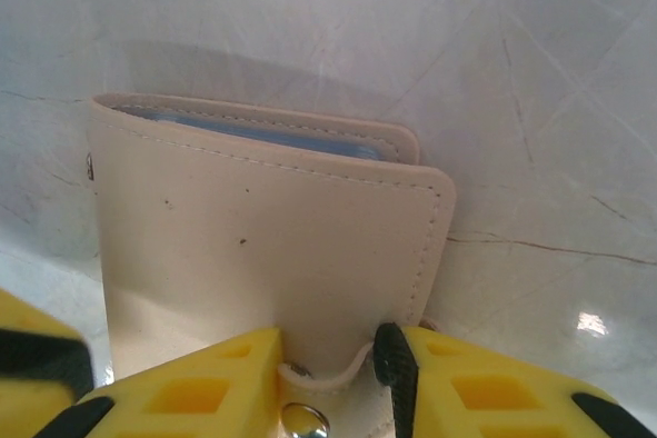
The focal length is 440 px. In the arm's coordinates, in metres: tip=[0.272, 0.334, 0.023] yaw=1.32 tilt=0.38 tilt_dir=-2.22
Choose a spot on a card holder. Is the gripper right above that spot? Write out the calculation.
Card holder: pixel (250, 217)
Where the gripper would land: (339, 349)
Gap right in the image ≈ -0.015 m
Gap up in the image ≈ 0.031 m
Image right, in the arm's axes = (cos(yaw), sin(yaw)) = (cos(1.32), sin(1.32)) = (0.248, 0.969)
Image up, in the arm's axes = (-sin(yaw), cos(yaw)) = (-0.969, 0.248)
Move = gap right × image right + gap up × image up = -0.015 × (0.248, 0.969) + 0.031 × (-0.969, 0.248) = (-0.034, -0.007) m
Target = tip + move = (0.272, 0.334) + (-0.034, -0.007) = (0.238, 0.327) m
Length of the move = √((-0.034)² + (-0.007)²) = 0.035 m
Lined up (within 0.02 m)? 0.035 ≥ 0.02, so no
